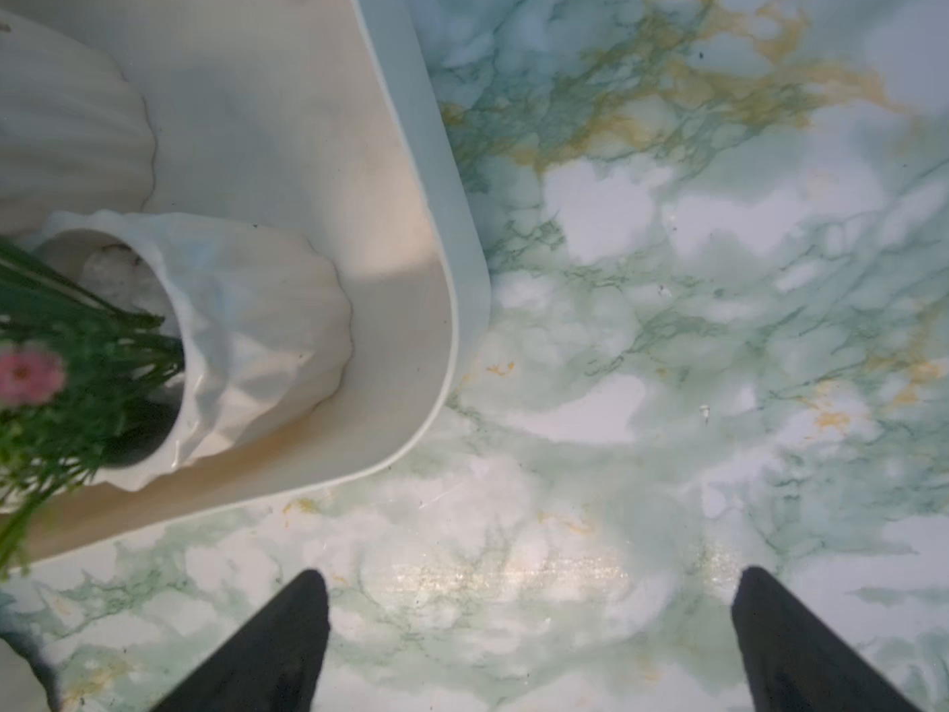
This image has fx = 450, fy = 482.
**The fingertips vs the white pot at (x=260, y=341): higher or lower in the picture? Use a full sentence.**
The fingertips are lower in the picture.

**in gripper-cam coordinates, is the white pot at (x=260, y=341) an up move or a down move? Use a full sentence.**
Judging by the wrist camera, the tool tip reaches alignment with the white pot at (x=260, y=341) by moving up.

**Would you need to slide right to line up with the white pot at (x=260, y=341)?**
no

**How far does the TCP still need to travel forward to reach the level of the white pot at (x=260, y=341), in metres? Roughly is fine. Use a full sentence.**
Along the gripper's pointing direction, the white pot at (x=260, y=341) lies ahead of the fingertips by 0.08 metres.

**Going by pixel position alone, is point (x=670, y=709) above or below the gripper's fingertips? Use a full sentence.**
In the photo, point (x=670, y=709) is below the gripper's fingertips.

